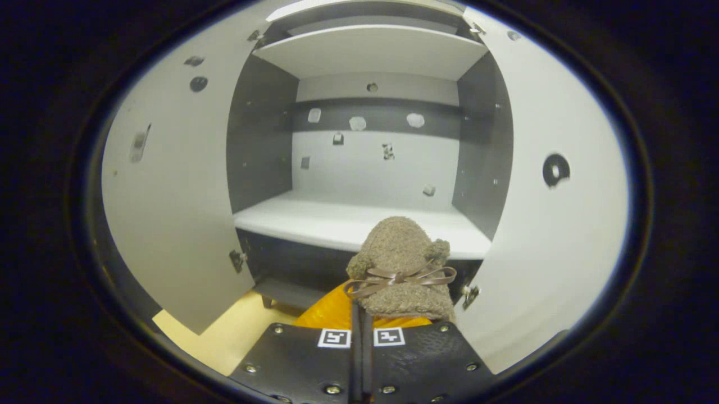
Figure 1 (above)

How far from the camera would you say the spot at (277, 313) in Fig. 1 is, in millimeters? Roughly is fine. That's 387 mm.
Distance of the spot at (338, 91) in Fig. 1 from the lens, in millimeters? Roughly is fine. 432 mm or so.
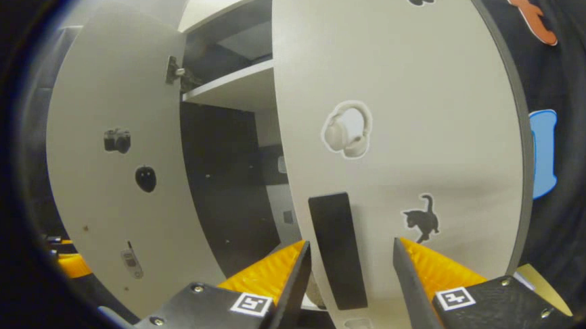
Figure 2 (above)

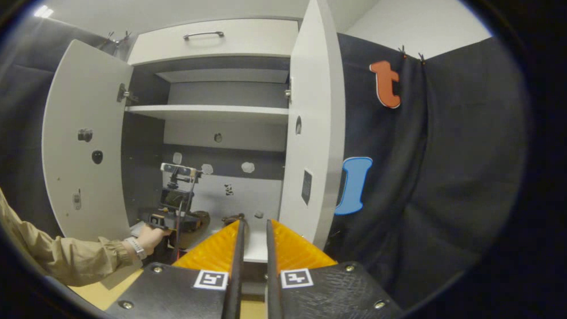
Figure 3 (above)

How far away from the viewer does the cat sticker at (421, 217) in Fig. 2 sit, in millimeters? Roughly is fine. It's about 176 mm away.
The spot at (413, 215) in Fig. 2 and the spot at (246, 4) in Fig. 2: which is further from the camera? My answer is the spot at (246, 4) in Fig. 2.
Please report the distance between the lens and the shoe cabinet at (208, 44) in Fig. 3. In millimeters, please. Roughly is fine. The shoe cabinet at (208, 44) in Fig. 3 sits about 355 mm away.
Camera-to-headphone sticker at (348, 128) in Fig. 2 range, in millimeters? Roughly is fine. Approximately 189 mm.
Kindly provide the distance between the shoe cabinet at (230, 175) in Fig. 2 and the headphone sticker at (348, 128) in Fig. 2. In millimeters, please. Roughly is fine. roughly 366 mm
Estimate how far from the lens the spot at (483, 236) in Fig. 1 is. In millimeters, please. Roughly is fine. 274 mm.
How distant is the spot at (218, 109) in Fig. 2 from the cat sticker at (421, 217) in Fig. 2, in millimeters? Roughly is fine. Looks like 465 mm.
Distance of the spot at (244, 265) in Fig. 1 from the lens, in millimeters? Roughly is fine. About 323 mm.
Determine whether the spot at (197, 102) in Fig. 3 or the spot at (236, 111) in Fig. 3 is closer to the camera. The spot at (236, 111) in Fig. 3 is nearer.
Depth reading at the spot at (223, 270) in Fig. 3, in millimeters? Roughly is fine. Roughly 77 mm from the viewpoint.
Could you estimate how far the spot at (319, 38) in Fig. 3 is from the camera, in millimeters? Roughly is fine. The camera is 162 mm from the spot at (319, 38) in Fig. 3.
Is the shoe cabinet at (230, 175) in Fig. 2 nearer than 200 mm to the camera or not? No
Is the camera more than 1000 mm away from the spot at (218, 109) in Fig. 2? No
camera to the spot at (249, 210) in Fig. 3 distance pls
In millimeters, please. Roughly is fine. It's 716 mm away.
